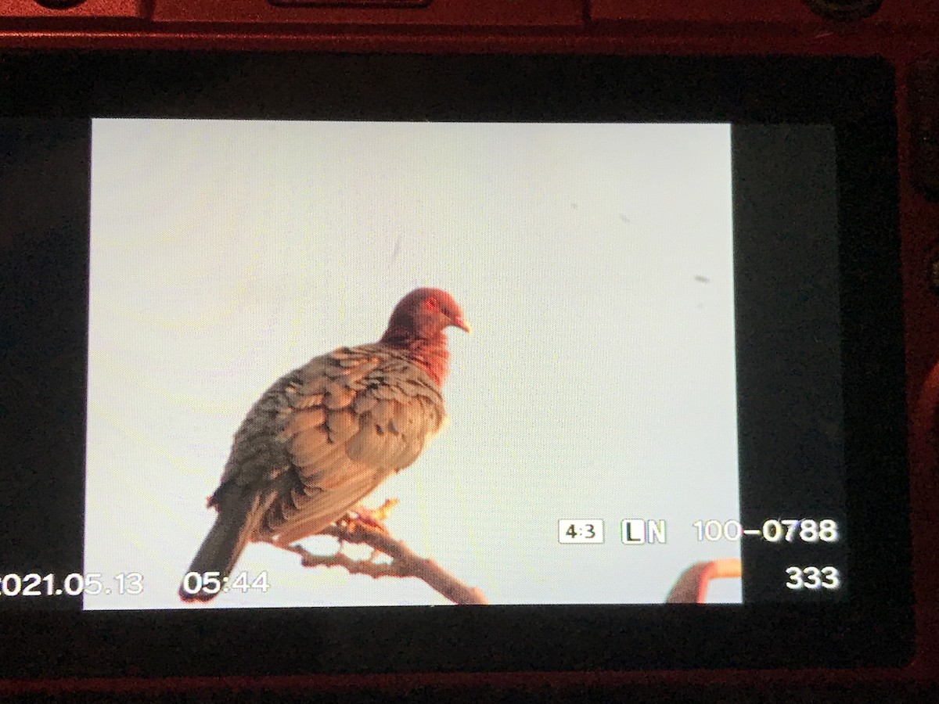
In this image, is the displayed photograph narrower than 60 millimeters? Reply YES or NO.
YES
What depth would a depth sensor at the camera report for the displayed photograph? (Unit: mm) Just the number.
96
